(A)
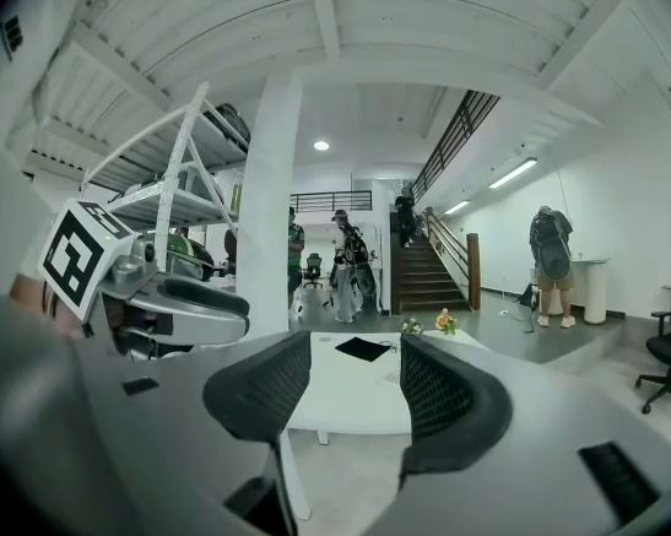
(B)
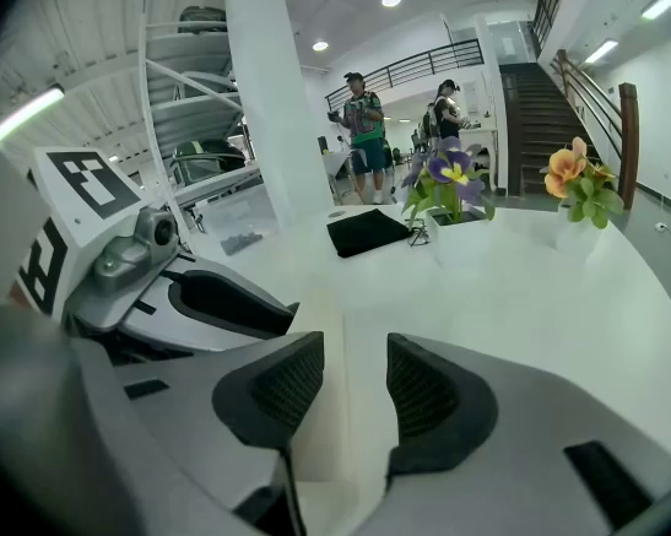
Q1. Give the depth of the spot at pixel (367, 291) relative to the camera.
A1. 24 cm

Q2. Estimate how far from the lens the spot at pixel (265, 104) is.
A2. 61 cm

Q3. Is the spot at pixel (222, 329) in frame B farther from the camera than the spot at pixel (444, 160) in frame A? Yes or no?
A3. No

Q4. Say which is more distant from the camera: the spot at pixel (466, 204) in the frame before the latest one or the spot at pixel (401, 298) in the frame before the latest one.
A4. The spot at pixel (466, 204) in the frame before the latest one

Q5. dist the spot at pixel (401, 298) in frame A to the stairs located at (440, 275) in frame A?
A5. 111 cm

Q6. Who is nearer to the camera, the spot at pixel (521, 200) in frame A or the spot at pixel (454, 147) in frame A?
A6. The spot at pixel (521, 200) in frame A

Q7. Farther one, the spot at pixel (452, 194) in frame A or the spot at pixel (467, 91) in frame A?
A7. The spot at pixel (452, 194) in frame A

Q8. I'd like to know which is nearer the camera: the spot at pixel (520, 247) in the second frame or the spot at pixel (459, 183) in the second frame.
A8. The spot at pixel (459, 183) in the second frame

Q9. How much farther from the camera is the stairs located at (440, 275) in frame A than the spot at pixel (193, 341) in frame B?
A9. 331 cm

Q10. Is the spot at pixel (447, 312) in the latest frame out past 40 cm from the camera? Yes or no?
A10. No

